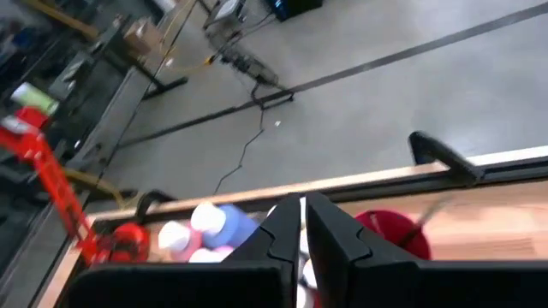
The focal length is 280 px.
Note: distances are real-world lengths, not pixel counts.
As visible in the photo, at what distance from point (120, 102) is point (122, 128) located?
0.72 meters

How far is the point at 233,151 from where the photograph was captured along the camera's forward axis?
1.96m

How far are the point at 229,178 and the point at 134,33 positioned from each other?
3.03m

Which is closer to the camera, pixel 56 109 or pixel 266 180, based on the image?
pixel 266 180

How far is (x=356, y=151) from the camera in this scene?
4.746 ft

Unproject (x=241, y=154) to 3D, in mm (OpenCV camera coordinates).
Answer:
(-258, 0, 1885)

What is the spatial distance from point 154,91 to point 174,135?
1.12 metres

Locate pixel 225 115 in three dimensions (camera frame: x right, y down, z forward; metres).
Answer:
(-0.442, -0.313, 2.253)

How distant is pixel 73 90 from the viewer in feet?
6.75

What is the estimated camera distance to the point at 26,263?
2630mm

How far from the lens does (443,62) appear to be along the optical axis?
4.878ft

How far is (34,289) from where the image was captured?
7.566 ft

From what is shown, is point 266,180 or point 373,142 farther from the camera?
point 266,180

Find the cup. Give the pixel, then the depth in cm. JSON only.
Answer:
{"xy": [386, 227], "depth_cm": 24.5}

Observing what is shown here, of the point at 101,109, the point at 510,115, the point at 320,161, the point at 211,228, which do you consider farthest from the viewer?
the point at 101,109

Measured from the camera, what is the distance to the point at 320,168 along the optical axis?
4.920 feet

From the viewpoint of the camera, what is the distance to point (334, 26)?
7.167 feet

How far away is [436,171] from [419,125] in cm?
113.2
